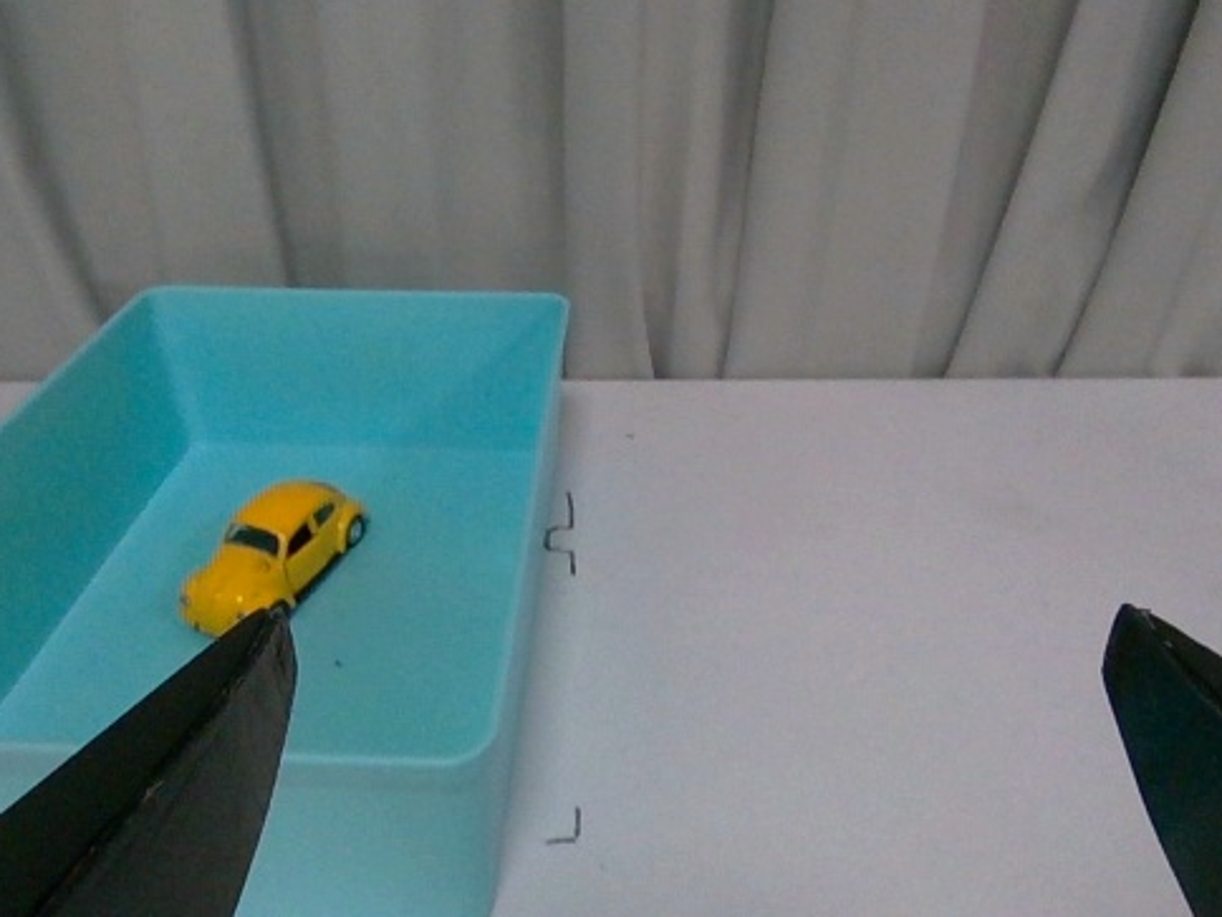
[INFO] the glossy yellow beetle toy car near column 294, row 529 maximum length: 0.09 m.
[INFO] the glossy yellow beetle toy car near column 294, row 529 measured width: 0.05 m.
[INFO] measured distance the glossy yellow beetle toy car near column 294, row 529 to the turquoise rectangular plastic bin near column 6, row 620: 0.12 m.
